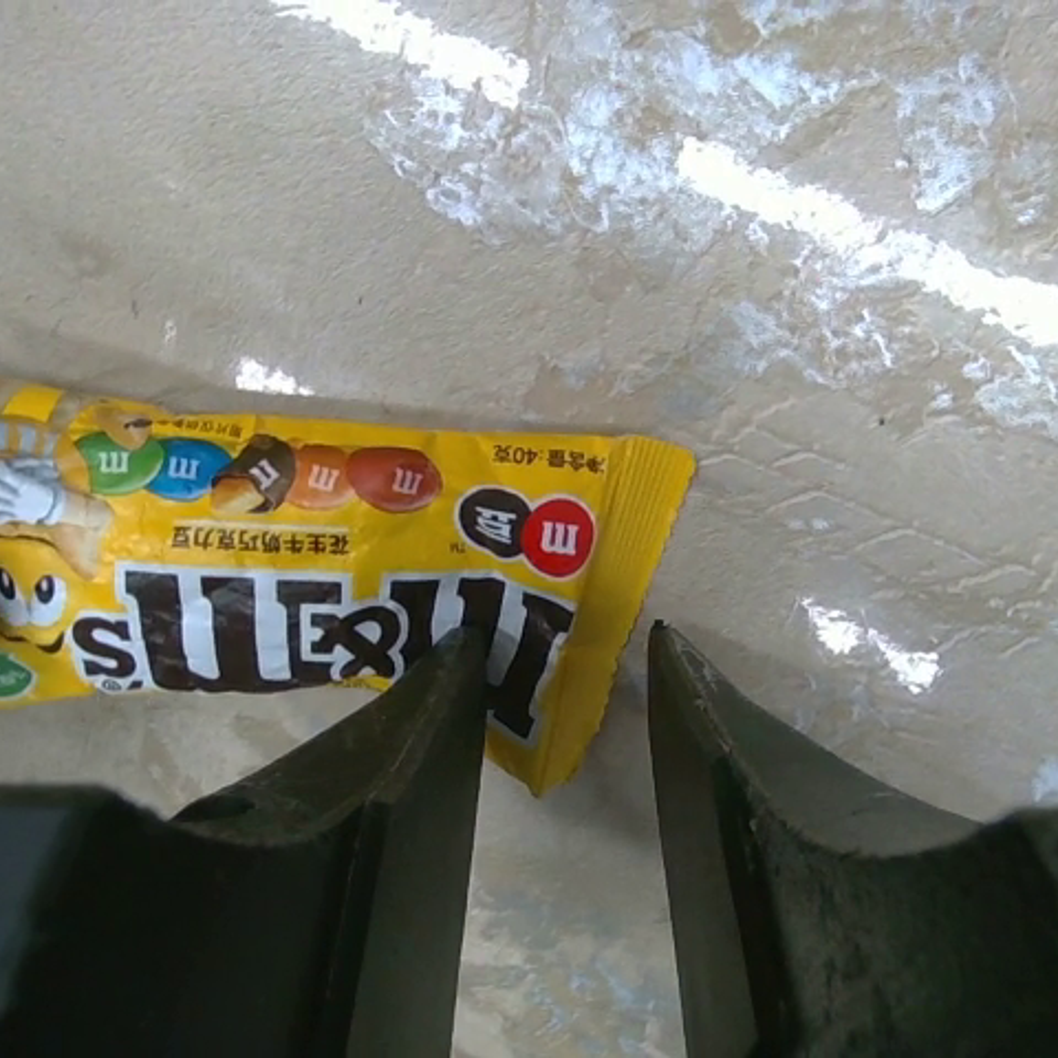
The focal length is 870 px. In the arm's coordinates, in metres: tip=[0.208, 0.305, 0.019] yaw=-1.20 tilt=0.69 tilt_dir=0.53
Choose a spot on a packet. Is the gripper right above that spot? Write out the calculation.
Packet: at (137, 545)
Going straight down, the gripper lands at: (565, 646)
Gap right in the picture ≈ -0.063 m
Gap up in the picture ≈ 0.021 m
Picture right, in the arm's axes = (cos(yaw), sin(yaw)) = (cos(-1.20), sin(-1.20)) = (0.362, -0.932)
Picture up, in the arm's axes = (-sin(yaw), cos(yaw)) = (0.932, 0.362)
Move = gap right · picture right + gap up · picture up = -0.063 · (0.362, -0.932) + 0.021 · (0.932, 0.362) = (-0.003, 0.066) m
Goal = tip + move = (0.208, 0.305) + (-0.003, 0.066) = (0.205, 0.371) m
Length of the move = √((-0.003)² + 0.066²) = 0.066 m
Lined up (within 0.02 m)? 0.066 ≥ 0.02, so no
